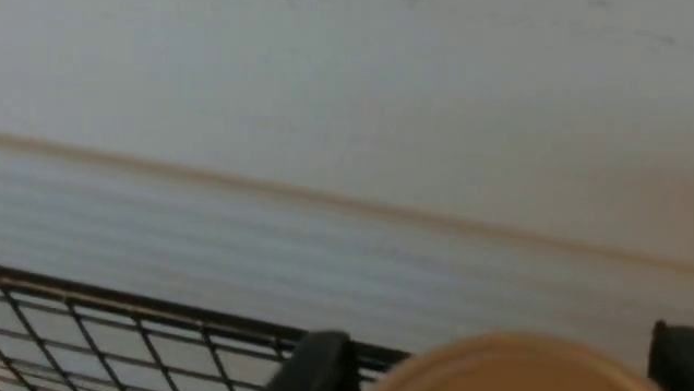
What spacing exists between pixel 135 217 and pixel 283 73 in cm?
9.7

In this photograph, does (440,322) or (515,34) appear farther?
(440,322)

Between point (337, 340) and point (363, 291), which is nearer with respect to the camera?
point (337, 340)

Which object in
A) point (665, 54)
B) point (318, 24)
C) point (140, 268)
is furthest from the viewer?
point (140, 268)

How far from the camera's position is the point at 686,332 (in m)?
0.109

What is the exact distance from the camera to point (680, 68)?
0.155 metres

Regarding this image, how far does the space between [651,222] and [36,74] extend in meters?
0.140

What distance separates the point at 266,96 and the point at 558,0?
0.246ft

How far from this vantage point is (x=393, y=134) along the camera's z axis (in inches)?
7.98

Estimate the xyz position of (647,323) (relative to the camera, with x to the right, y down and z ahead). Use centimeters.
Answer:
(7.2, 3.1, 23.2)

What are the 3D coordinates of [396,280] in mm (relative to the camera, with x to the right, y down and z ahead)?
(13, 22, 258)

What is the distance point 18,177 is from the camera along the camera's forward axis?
283 mm

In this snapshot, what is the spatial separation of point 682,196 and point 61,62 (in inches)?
5.33

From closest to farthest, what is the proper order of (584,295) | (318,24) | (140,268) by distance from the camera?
(318,24) < (584,295) < (140,268)

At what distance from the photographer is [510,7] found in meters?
0.159

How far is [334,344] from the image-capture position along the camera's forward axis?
4.38 inches

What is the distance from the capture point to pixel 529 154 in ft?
0.628

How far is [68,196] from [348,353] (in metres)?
0.188

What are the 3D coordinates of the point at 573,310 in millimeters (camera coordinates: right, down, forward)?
(55, 28, 239)

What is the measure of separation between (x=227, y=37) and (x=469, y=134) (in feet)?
0.166

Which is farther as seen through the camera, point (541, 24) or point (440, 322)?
point (440, 322)

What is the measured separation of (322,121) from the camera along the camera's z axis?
20.8 centimetres

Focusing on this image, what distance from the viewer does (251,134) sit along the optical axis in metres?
0.223
